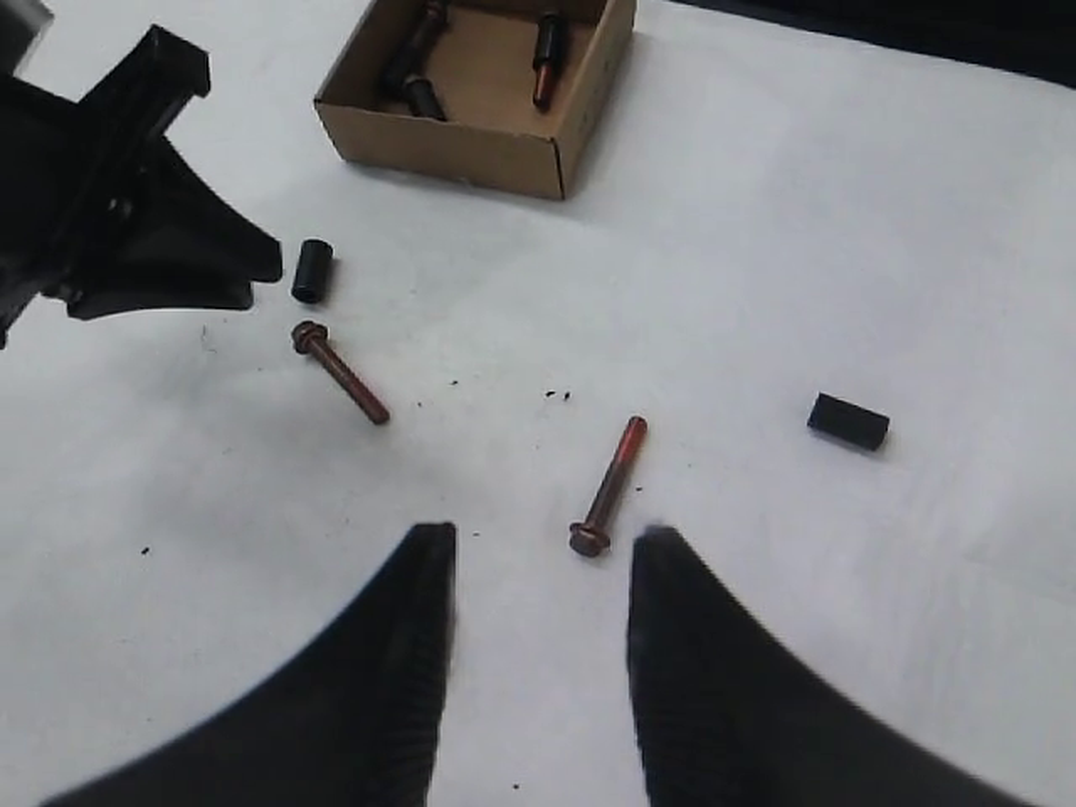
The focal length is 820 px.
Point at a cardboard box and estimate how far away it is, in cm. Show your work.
Pixel: (453, 150)
Endpoints: (336, 59), (605, 102)
Apparent span = √((605 - 336)² + (102 - 59)²) = 272 px
True span ≈ 16.4 cm
Depth = focal length × true span / apparent span = 820 × 16.4 / 272 = 49.4 cm
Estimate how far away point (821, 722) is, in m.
0.07
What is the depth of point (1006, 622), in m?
0.36
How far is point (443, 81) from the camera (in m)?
0.54
